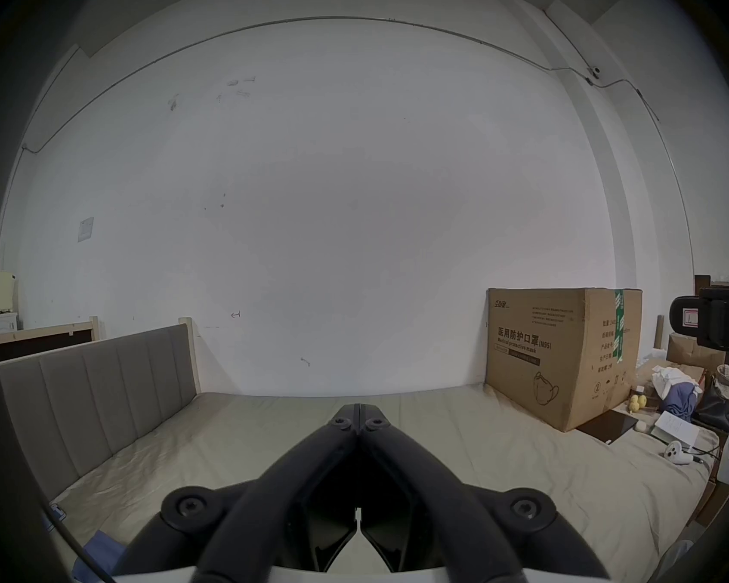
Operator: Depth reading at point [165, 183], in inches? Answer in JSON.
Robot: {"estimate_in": 39.3}
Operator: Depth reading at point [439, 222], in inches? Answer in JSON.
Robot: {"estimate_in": 44.9}
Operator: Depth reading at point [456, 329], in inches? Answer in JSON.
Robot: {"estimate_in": 45.2}
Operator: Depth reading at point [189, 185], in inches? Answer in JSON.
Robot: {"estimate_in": 40.0}
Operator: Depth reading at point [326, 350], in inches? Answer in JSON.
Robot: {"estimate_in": 42.8}
